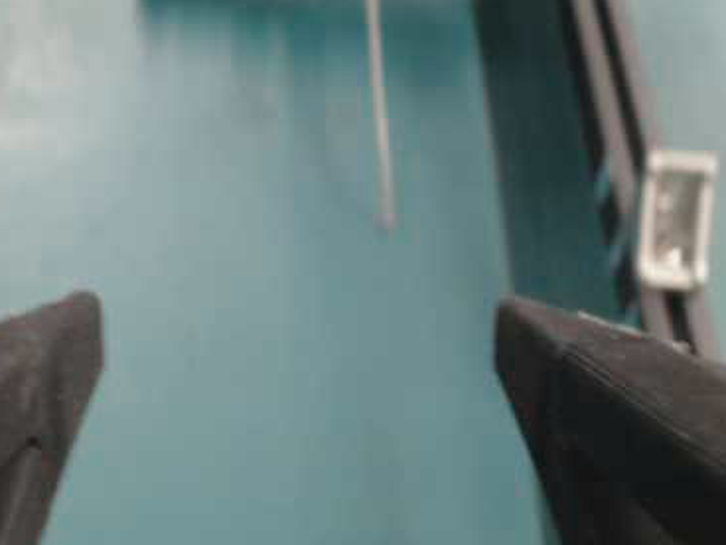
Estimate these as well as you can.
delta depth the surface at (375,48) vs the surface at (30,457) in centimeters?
31.6 cm.

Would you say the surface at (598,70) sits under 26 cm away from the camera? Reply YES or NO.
NO.

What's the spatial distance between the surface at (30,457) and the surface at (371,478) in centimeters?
22.5 cm.

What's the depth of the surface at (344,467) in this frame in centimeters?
35.8 cm.

